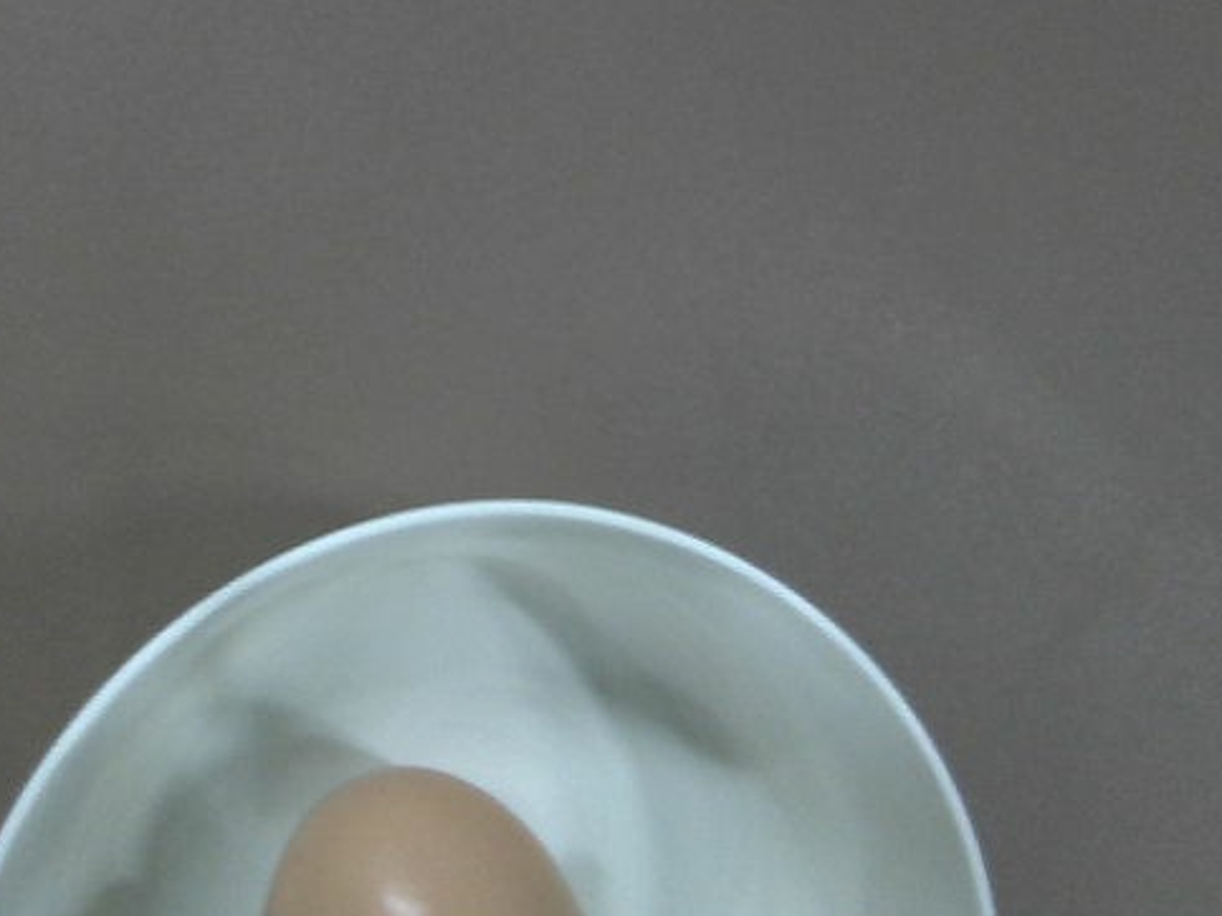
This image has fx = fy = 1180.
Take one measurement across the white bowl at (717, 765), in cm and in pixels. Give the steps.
True span ≈ 9.5 cm
Edges: (74, 721), (914, 721)
Span in pixels = 914 - 74 = 840 px
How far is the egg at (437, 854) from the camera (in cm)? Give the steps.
True span ≈ 3.3 cm
Edges: (284, 854), (547, 854)
Span in pixels = 547 - 284 = 263 px
Distance = focal length · true span / span in pixels = 1180 · 3.3 / 263 = 14.8 cm
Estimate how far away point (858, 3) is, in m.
0.192
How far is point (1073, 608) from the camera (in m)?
0.194
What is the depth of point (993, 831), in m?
0.189
